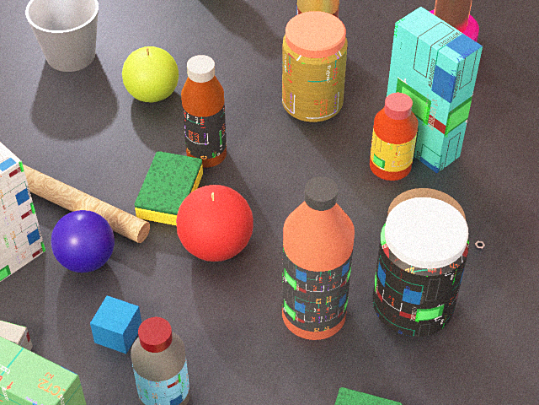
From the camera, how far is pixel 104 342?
1045 mm

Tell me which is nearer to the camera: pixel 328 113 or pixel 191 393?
pixel 191 393

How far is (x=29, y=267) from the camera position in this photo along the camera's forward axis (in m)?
1.12

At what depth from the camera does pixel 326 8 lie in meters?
1.25

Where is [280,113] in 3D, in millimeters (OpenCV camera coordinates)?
(13, -110, 1271)

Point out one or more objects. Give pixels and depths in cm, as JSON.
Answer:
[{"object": "ball", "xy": [82, 241], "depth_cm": 106.5}, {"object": "jar", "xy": [420, 266], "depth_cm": 97.0}]

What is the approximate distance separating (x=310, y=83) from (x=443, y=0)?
8.45 inches

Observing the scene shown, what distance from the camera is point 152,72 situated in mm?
1236

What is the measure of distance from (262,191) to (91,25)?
30.9cm

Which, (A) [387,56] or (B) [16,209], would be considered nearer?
(B) [16,209]

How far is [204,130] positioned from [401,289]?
30.8 centimetres

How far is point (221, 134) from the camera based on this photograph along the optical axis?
3.884 feet

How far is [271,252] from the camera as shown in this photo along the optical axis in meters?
1.13

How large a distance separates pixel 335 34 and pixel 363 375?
0.40 m

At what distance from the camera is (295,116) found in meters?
1.25

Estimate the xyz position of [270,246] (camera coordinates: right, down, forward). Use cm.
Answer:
(0.1, 4.9, 113.6)

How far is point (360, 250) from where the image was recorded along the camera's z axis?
1.13 meters

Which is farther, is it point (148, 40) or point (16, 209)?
point (148, 40)
